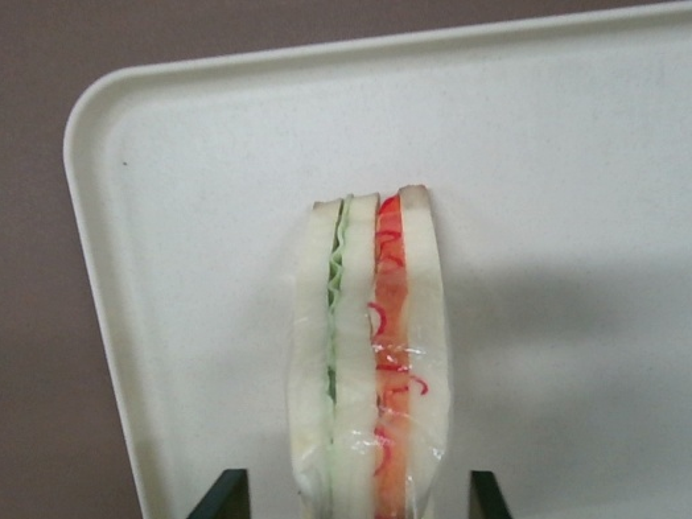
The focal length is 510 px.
Q: left or right to line up w/ the tray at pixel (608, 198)?
A: right
Q: If I wanted my jaws lined up with the sandwich, how far would I slide sideways (millimetres)? Digits only. Count right as positive.
A: 4
Q: What's the gripper-frame vertical offset between the gripper's line and the sandwich (millimetres)? Digits only. Use signs: + is down.
A: -33
Q: How far does the hand have to reach forward to get level with the tray (millimetres)? Digits only.
A: 55
